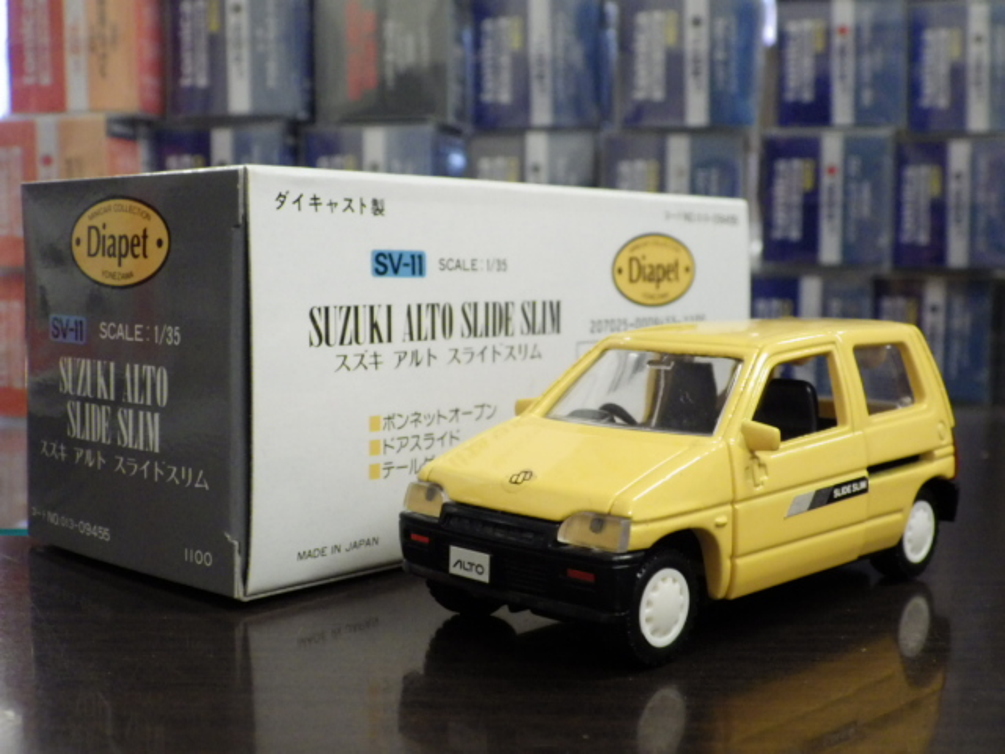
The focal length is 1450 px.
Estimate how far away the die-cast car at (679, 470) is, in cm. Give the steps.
Endpoints: (405, 568), (946, 389)
Physical size: about 8.6 cm
Size in pixels = sqrt((946 - 405)^2 + (568 - 389)^2) = 570 px
Distance from the camera = focal length * physical size / size in pixels = 1450 * 8.6 / 570 = 21.9 cm
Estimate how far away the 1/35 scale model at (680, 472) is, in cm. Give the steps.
Endpoints: (403, 568), (945, 387)
Physical size: about 8.6 cm
Size in pixels = sqrt((945 - 403)^2 + (568 - 387)^2) = 571 px
Distance from the camera = focal length * physical size / size in pixels = 1450 * 8.6 / 571 = 21.8 cm
